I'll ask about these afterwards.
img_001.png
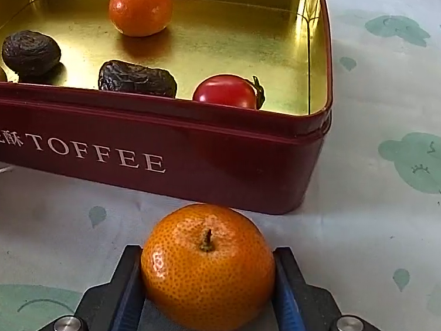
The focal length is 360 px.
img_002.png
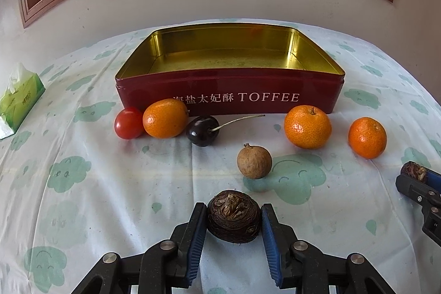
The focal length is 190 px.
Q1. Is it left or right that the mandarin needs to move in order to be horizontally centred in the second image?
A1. Left

